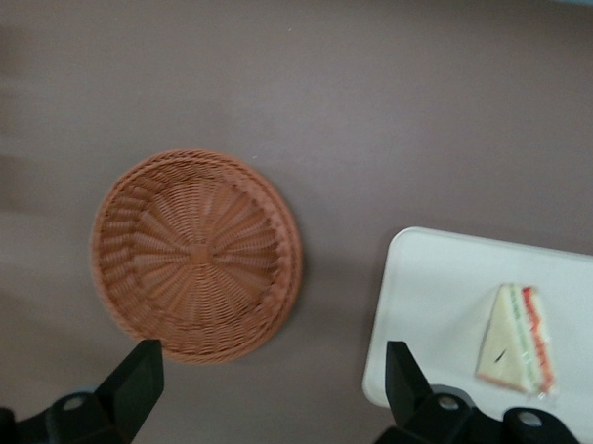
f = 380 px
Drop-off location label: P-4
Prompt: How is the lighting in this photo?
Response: The lighting is rather dim, with soft shadows.

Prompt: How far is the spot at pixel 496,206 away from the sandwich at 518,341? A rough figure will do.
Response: 19 cm

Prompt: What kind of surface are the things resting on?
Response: A plain, smooth grey surface

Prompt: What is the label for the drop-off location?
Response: The drop-off location label is P-4.

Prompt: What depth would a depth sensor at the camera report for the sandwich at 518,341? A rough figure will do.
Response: 52 cm

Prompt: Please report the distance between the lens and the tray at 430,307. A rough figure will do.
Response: 54 cm

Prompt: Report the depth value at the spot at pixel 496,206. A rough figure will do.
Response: 52 cm

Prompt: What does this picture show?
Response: A round reddish-brown wicker basket sits to the left of a white tray holding a wedge-shaped sandwich, with black gripper parts along the bottom edge.

